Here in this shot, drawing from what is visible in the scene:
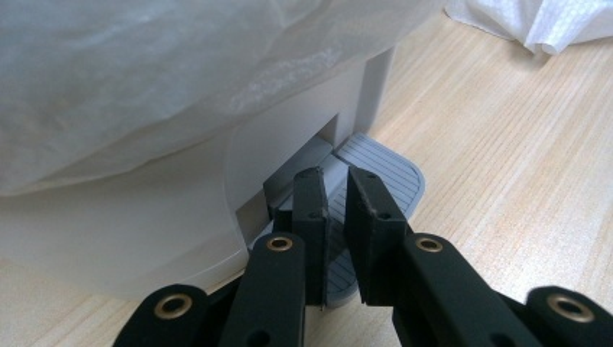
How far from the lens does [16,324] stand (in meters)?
0.11

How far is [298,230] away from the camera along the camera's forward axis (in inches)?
2.85

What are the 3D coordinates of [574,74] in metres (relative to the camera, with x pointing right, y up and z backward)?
(0.153, 0.057, -0.178)

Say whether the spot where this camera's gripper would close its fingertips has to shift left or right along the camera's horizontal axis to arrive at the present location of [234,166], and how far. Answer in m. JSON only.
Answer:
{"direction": "left", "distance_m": 0.025}

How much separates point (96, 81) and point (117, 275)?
2.19 inches

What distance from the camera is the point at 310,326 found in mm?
102

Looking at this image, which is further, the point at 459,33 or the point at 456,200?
the point at 459,33

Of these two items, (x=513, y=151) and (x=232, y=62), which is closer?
(x=232, y=62)

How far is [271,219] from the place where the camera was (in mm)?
104

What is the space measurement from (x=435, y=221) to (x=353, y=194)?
54 millimetres

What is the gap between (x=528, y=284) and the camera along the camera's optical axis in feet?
0.36

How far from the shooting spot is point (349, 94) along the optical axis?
11.4 centimetres

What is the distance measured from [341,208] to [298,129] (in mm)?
34

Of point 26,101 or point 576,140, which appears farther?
point 576,140

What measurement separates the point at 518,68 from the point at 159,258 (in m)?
0.21

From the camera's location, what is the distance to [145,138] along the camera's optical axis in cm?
3.8

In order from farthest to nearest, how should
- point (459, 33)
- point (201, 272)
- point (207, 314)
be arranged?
point (459, 33) > point (201, 272) > point (207, 314)

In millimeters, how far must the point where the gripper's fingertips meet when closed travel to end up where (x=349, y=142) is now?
24

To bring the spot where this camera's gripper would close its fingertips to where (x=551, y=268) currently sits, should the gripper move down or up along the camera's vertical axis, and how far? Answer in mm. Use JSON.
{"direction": "down", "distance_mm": 27}

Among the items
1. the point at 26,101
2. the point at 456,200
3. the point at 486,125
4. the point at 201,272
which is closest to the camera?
the point at 26,101

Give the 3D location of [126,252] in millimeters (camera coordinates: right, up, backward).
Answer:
(-39, -17, -68)

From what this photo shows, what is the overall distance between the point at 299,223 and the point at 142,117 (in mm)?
45

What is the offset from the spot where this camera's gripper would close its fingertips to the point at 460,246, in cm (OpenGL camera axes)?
(4.9, -2.0, -0.5)

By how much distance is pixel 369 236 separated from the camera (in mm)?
72

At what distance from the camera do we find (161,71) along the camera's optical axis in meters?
0.03

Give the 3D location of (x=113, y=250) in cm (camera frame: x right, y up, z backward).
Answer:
(-3.8, -1.5, -6.2)

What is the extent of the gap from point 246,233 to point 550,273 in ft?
0.36
